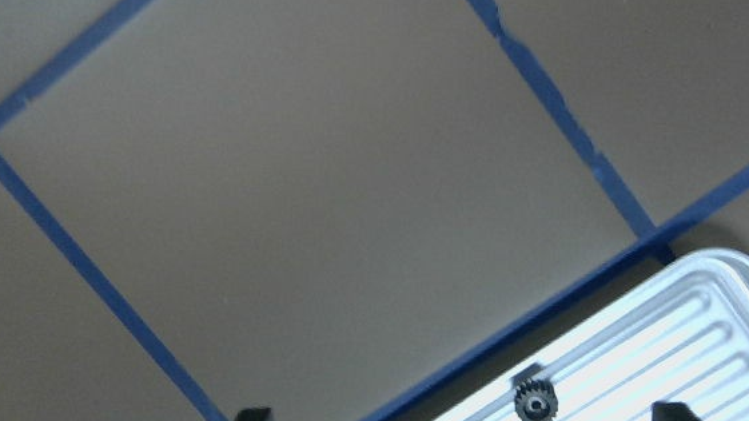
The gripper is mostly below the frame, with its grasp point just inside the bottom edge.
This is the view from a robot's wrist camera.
(1) Q: how far are the fingertips from the ribbed silver tray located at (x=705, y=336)?
Solution: 7.8 inches
(2) What lateral offset do the fingertips have to make up to be aligned with the small dark toothed gear?
Solution: right 1.9 inches
(3) Would the hand remain short of the small dark toothed gear following a 4 inches forward move along its axis? Return a boolean.
Solution: true
